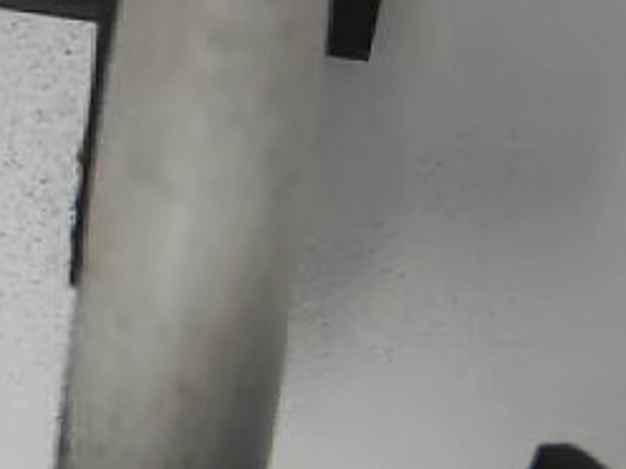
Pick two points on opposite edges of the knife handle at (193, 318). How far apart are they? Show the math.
True span: about 1.8 cm
Edges: (75, 303), (285, 331)
Span in pixels = sqrt((285 - 75)^2 + (331 - 303)^2) = 212 px
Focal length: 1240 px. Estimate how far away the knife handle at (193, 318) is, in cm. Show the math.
Depth = focal length * true span / span in pixels = 1240 * 1.8 / 212 = 10.5 cm
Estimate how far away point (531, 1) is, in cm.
23.5
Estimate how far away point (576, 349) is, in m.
0.270
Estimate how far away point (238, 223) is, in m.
0.098
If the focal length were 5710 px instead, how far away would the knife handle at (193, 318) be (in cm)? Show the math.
Depth = focal length * true span / span in pixels = 5710 * 1.8 / 212 = 48.5 cm
